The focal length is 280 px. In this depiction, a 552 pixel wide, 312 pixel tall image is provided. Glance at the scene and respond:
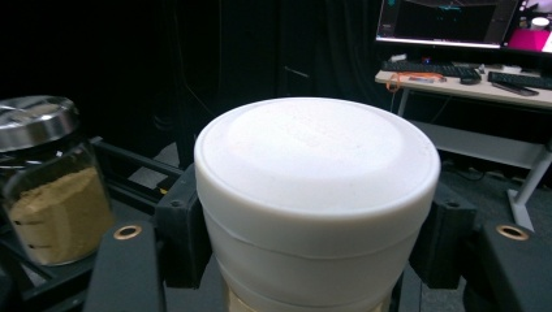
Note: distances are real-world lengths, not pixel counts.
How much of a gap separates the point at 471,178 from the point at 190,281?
2.36 meters

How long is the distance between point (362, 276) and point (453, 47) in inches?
74.47

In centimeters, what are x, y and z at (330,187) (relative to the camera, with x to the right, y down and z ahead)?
(1.1, 0.7, 5.8)

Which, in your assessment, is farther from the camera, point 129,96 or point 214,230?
point 129,96

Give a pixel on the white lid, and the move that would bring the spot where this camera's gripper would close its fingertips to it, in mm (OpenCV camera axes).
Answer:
(315, 169), offset (0, -4, -50)

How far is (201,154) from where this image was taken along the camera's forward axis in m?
0.07

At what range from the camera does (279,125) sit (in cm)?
7.7

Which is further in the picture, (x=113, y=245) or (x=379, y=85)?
(x=379, y=85)

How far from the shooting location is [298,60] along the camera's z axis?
1801mm

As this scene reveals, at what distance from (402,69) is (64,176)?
162.1cm

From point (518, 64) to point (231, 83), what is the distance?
159.4 cm

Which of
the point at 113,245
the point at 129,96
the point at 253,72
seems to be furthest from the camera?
the point at 253,72

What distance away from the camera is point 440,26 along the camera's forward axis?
1.53 metres

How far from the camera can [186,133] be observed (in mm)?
1624

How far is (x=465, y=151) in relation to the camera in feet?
5.73

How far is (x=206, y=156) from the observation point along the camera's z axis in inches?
2.60

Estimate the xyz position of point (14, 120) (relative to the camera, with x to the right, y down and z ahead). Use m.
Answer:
(-0.141, -0.019, 0.152)

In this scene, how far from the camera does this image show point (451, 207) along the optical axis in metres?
0.07
